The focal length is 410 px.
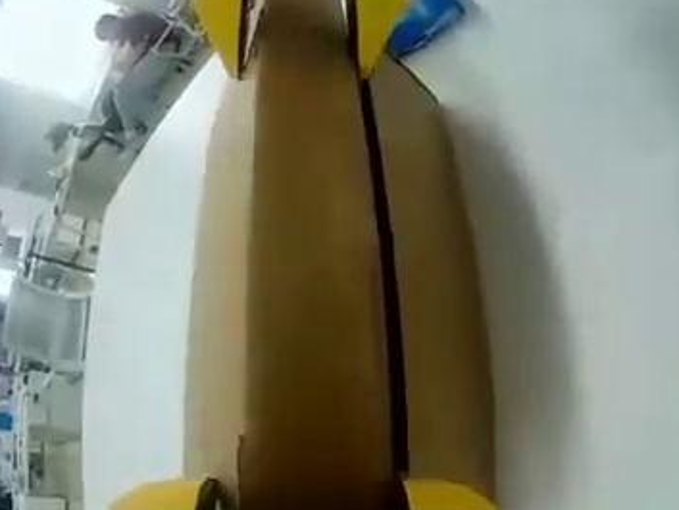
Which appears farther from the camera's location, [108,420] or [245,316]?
[108,420]

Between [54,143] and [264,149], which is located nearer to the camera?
[264,149]

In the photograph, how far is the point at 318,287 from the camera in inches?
4.31

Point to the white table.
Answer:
[656,316]

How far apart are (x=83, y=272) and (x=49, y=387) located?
52.69 inches

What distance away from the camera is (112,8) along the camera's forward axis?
11.081 ft

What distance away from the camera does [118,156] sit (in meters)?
3.193

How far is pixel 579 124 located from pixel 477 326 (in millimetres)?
131

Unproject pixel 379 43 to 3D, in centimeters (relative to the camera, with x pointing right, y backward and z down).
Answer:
(1.9, -15.3, -8.9)

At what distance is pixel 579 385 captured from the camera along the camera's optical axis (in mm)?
160

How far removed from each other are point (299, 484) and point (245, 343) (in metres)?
0.039

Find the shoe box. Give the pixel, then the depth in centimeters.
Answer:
(310,355), 10.2 centimeters

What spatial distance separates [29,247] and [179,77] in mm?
1770

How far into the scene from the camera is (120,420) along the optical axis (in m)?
0.531

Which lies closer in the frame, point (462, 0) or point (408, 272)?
point (408, 272)

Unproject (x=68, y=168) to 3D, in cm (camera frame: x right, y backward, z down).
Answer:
(-233.3, -291.6, -83.4)

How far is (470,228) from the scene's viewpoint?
8.96 inches

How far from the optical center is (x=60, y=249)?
313.8 centimetres

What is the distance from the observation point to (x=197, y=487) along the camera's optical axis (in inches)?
3.50
